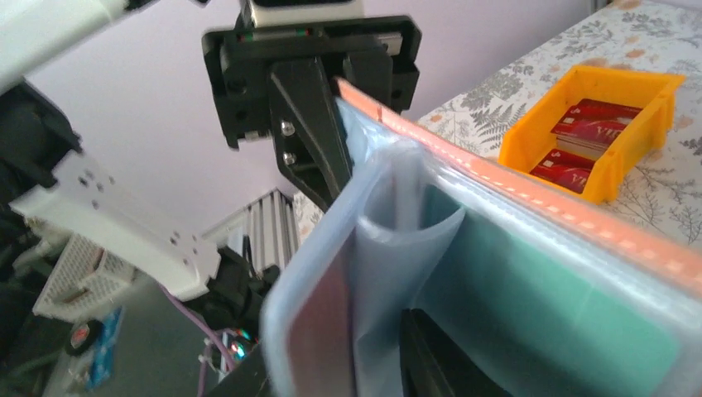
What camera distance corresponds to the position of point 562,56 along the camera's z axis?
0.60 meters

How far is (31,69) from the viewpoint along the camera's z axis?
9.37 inches

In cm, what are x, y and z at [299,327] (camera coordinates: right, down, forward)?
(-0.9, 2.1, 5.9)

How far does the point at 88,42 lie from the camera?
1.746ft

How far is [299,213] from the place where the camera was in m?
0.68

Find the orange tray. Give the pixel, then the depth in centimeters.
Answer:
[637,83], 40.1 centimeters

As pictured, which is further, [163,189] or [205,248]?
[163,189]

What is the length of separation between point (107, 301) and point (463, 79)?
36.56 inches

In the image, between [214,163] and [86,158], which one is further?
[214,163]

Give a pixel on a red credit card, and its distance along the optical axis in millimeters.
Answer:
(566,172), 452 millimeters

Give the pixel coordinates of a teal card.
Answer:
[538,314]

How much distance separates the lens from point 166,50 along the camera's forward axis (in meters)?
0.56

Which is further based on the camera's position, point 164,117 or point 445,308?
point 164,117

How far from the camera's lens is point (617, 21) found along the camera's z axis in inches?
23.03

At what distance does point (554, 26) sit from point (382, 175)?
772 mm

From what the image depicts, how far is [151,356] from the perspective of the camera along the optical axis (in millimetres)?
623

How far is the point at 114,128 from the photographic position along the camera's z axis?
0.62 meters

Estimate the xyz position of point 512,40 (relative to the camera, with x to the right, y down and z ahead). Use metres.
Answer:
(0.304, -0.306, 0.672)

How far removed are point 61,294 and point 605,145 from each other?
105.5 cm
